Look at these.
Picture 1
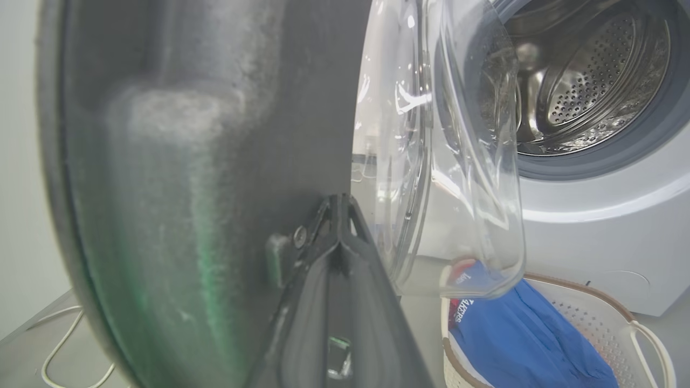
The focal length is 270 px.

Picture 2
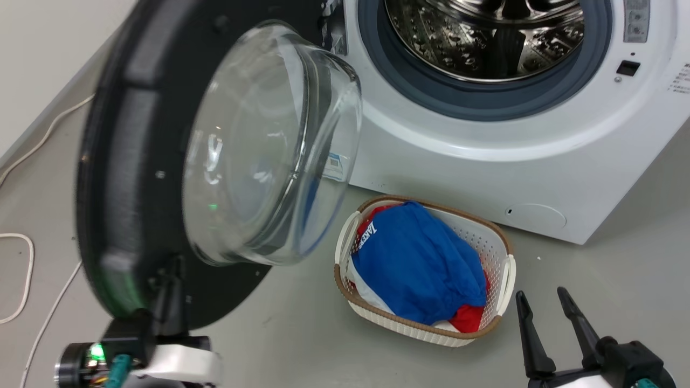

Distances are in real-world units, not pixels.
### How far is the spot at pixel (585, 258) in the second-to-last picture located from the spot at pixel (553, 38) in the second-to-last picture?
21.6 inches

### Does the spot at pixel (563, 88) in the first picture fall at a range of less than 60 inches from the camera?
Yep

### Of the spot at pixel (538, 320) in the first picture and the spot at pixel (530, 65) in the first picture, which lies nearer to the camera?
The spot at pixel (538, 320) in the first picture

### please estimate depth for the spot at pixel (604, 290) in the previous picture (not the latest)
20.6 inches

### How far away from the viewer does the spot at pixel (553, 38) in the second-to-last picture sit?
25.6 inches

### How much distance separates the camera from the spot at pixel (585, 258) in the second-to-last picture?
19.9 inches

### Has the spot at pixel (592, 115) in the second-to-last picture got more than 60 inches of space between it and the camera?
Nope

